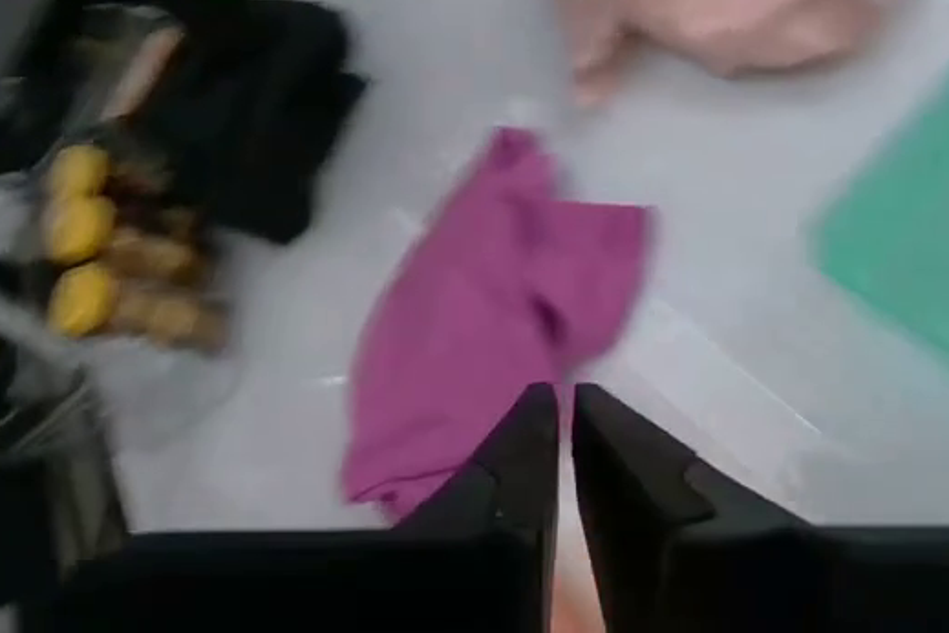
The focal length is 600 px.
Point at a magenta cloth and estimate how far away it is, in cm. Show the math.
Location: (509, 297)
Endpoints: (368, 500), (578, 203)
Size in pixels = √((578 - 368)² + (500 - 203)²) = 364 px
Physical size ≈ 20.6 cm
Distance from the camera = focal length · physical size / size in pixels = 600 · 20.6 / 364 = 34.0 cm
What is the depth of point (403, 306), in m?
0.35
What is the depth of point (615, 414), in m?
0.09
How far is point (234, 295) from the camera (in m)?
0.50
